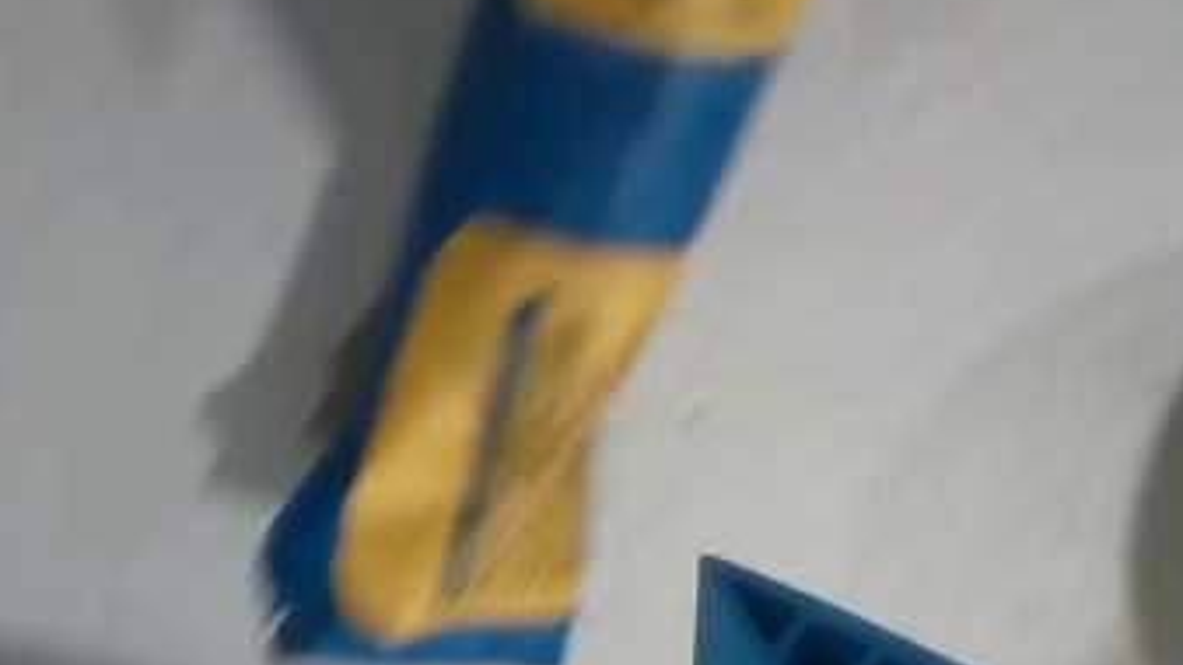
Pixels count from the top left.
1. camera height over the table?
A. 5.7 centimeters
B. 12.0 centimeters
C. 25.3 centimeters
C
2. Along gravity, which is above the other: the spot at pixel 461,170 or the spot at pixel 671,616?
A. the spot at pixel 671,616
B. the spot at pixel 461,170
B
